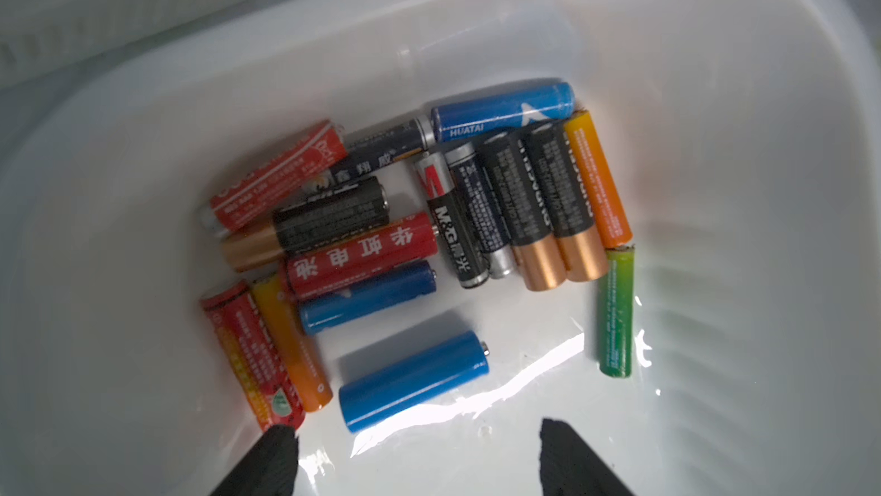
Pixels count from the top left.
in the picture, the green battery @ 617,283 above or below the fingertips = above
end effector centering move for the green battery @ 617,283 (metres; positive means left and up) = (-0.066, 0.012)
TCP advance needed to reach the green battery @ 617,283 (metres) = 0.038
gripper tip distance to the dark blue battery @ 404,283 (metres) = 0.037
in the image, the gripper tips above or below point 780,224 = below
